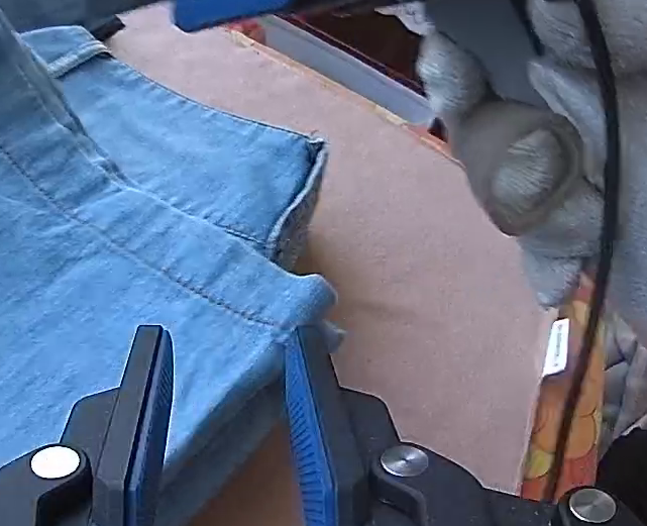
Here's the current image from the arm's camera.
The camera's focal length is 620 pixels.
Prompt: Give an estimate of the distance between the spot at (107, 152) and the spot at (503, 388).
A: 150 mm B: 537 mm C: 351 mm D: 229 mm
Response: D

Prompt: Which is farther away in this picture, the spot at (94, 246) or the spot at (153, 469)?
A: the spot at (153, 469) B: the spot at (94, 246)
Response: B

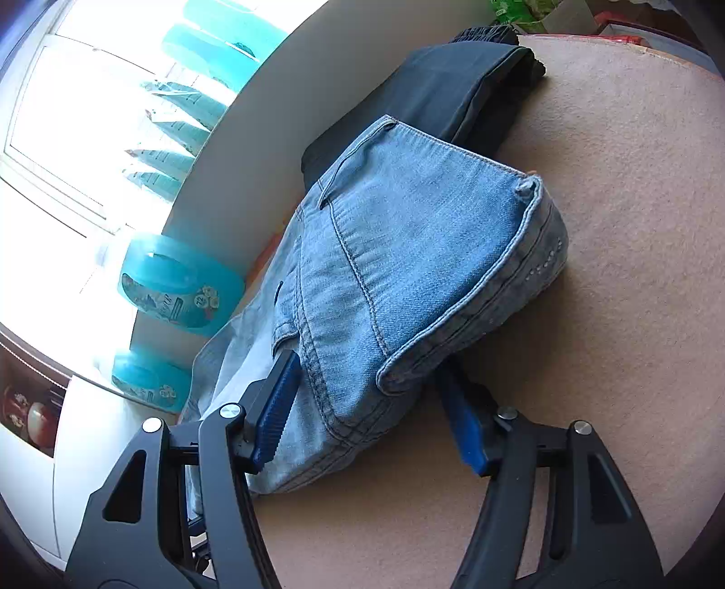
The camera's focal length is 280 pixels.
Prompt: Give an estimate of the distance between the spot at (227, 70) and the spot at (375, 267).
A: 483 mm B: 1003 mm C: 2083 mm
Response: A

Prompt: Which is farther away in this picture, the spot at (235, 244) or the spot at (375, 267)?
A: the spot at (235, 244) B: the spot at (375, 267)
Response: A

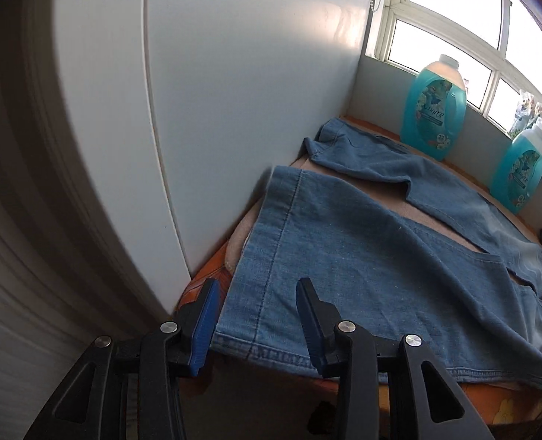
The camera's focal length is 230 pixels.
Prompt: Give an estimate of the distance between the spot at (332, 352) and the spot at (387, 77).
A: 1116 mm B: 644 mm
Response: B

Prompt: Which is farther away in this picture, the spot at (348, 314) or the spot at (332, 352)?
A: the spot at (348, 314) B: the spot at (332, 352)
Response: A

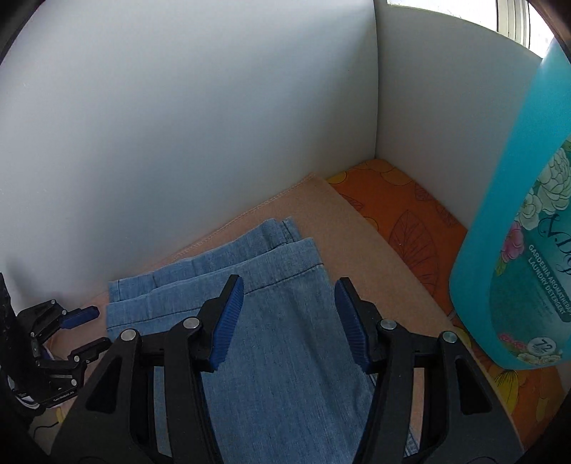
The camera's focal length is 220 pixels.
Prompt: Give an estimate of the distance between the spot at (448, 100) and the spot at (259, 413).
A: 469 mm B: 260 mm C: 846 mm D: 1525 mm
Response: B

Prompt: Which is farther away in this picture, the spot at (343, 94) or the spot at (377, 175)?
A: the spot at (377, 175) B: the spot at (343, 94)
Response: A

